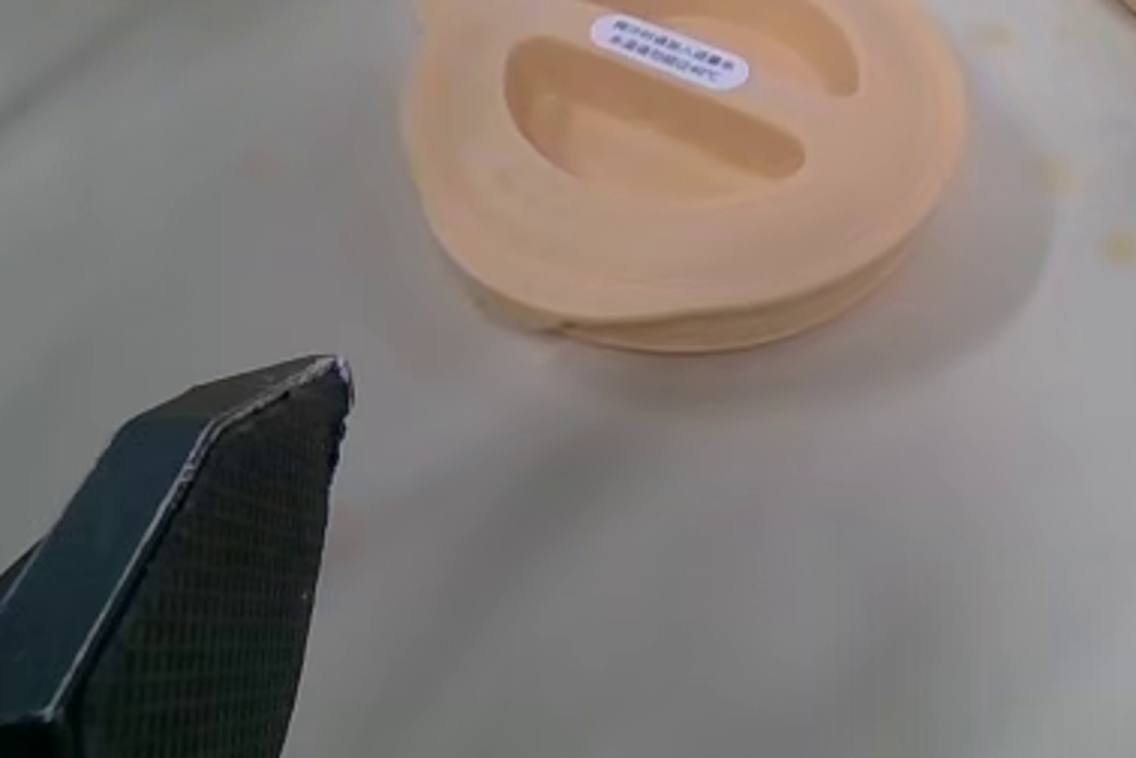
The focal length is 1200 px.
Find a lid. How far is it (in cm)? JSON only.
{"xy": [686, 127], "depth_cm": 27.0}
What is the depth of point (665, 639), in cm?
21.4
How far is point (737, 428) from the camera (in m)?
0.240
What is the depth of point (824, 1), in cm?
29.0
